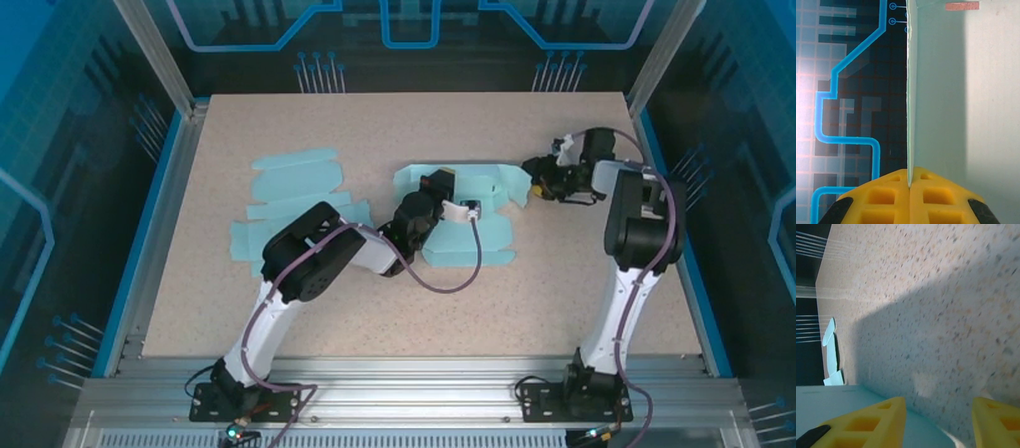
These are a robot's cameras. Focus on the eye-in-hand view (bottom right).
the box @ x=827, y=403 left or right of hand: left
